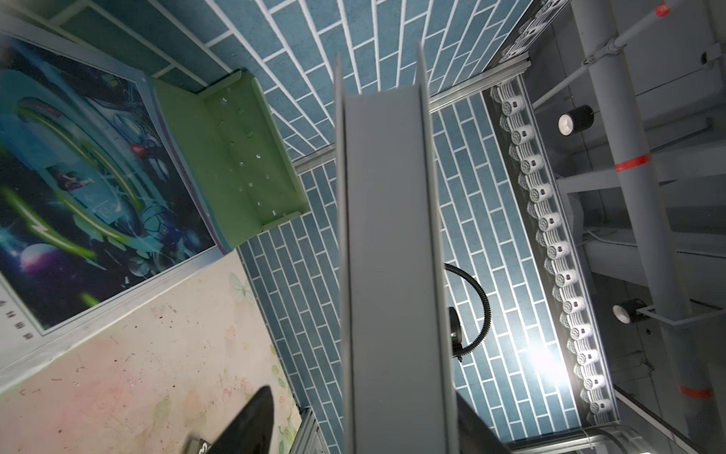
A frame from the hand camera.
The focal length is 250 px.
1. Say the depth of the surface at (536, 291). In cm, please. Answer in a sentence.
The distance between the lens and the surface at (536, 291) is 74.8 cm.
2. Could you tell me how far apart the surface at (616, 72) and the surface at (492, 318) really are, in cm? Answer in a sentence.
The real-world distance between the surface at (616, 72) and the surface at (492, 318) is approximately 199.0 cm.
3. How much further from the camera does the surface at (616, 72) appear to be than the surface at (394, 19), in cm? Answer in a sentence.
The camera's distance to the surface at (616, 72) is greater than its distance to the surface at (394, 19) by 127.8 cm.
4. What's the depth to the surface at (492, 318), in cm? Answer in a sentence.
The distance from the camera to the surface at (492, 318) is 77.3 cm.
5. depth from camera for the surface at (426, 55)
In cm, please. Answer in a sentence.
The depth at the surface at (426, 55) is 49.2 cm.
